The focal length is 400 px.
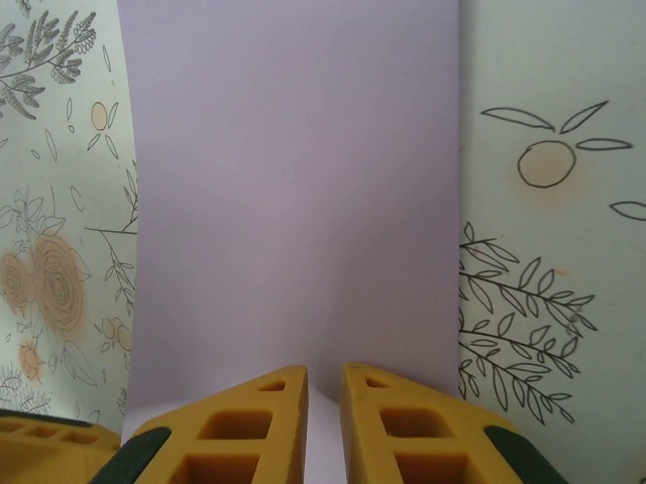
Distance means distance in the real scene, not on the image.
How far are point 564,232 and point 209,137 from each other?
0.281 feet

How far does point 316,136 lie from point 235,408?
5.8cm

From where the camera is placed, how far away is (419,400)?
0.239ft

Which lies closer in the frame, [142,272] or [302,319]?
[302,319]

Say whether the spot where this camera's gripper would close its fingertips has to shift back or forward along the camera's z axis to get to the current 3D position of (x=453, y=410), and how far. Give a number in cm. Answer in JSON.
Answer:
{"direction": "back", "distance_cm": 2.4}

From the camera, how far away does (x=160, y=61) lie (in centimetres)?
11.2

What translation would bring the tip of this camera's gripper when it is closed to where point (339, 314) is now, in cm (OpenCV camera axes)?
(0.3, -1.7, -0.1)

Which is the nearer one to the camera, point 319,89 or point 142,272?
point 319,89

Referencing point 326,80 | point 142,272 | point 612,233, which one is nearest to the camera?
point 612,233

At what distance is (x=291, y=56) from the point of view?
0.293 ft

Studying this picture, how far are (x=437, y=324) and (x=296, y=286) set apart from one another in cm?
3.5

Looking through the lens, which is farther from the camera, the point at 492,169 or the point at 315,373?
the point at 315,373

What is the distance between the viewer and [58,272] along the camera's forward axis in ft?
0.532

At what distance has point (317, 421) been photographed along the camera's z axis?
0.329ft

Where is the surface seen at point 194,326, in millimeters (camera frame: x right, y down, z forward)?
(-39, 26, 120)

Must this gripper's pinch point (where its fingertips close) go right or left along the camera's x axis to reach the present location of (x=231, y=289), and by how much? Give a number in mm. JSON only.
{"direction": "left", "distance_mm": 26}

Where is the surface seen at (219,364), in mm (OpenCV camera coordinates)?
(-31, 36, 117)

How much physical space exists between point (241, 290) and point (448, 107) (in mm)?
69

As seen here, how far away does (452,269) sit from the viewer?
0.077 m

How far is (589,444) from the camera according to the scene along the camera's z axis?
6.9 cm

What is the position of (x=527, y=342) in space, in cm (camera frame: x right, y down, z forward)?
(3.7, 1.8, 7.2)

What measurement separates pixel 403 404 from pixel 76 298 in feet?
0.465

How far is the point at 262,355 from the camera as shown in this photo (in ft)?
0.351

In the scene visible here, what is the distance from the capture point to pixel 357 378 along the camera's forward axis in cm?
8.2

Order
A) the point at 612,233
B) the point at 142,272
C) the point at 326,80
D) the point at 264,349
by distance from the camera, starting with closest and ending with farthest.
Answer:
1. the point at 612,233
2. the point at 326,80
3. the point at 264,349
4. the point at 142,272

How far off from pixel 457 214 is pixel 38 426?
0.149 m

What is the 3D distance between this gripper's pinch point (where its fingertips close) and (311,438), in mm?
19
